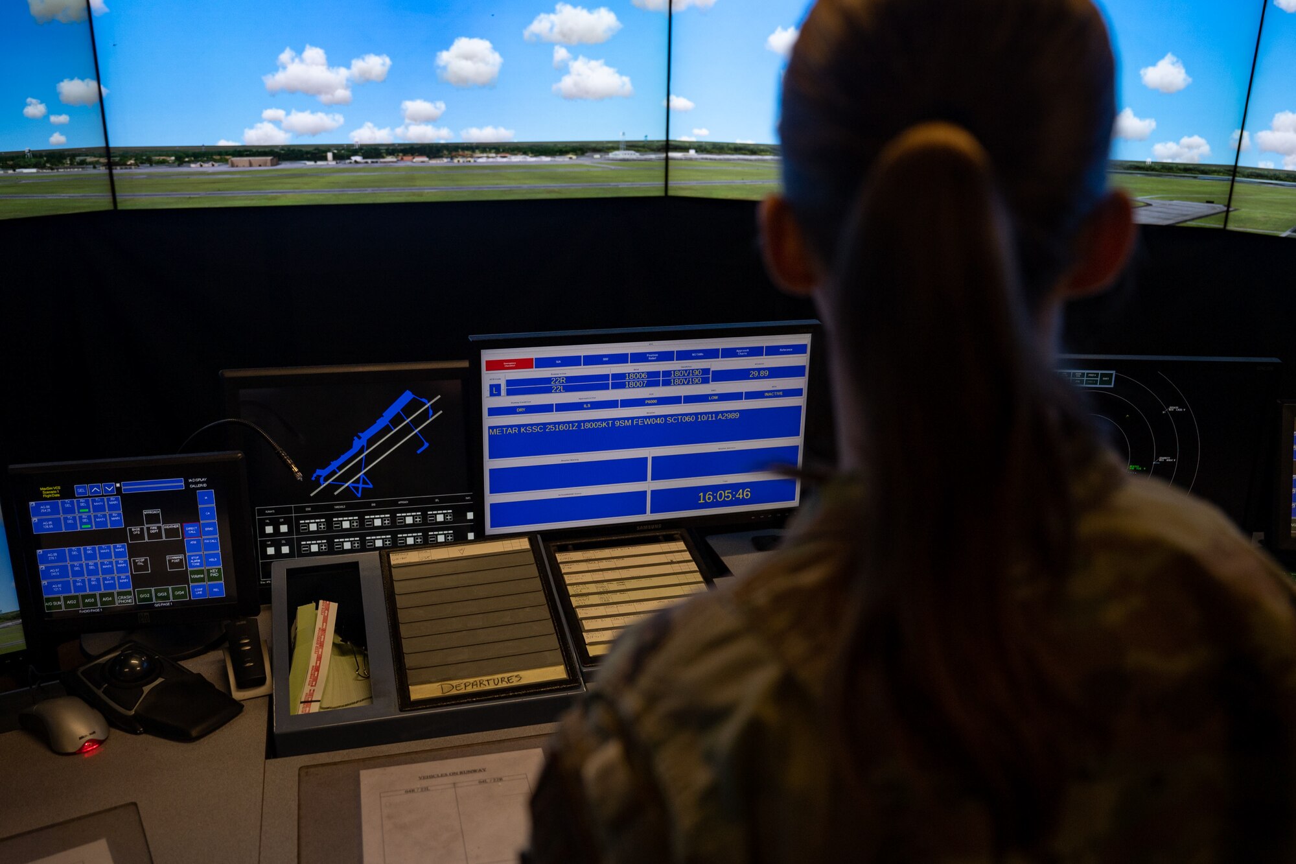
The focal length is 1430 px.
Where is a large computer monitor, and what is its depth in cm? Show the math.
Location: (643, 423)
Edges: (482, 441), (806, 405)
Size in the image = √((806 − 482)² + (441 − 405)²) = 326 px
True size ≈ 44.0 cm
Depth = focal length × true size ÷ size in the image = 1430 × 44.0 ÷ 326 = 193.0 cm
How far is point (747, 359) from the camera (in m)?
1.941
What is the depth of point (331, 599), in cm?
188.9
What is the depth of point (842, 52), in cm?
97.1
